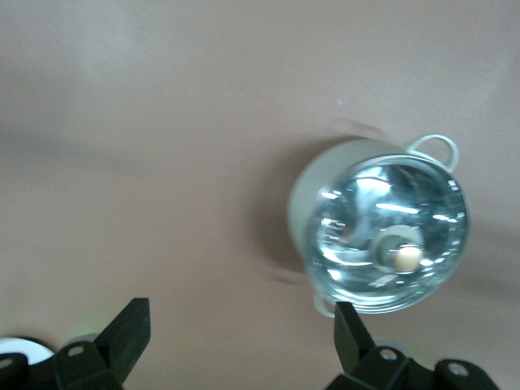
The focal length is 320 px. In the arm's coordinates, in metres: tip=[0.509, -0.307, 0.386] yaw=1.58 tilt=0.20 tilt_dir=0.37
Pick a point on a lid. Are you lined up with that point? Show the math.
Lid: pixel (396, 231)
Where the gripper would land: (239, 173)
Offset right in the image ≈ 0.197 m
Offset up in the image ≈ -0.050 m
Image right, in the arm's axes = (cos(yaw), sin(yaw)) = (cos(1.58), sin(1.58)) = (-0.009, 1.000)
Image up, in the arm's axes = (-sin(yaw), cos(yaw)) = (-1.000, -0.009)
Move = offset right × image right + offset up × image up = 0.197 × (-0.009, 1.000) + (-0.050) × (-1.000, -0.009) = (0.048, 0.197) m
Target = tip + move = (0.509, -0.307) + (0.048, 0.197) = (0.557, -0.110) m
Distance to move = √(0.048² + 0.197²) = 0.203 m
Lined up (within 0.02 m)? 0.203 ≥ 0.02, so no
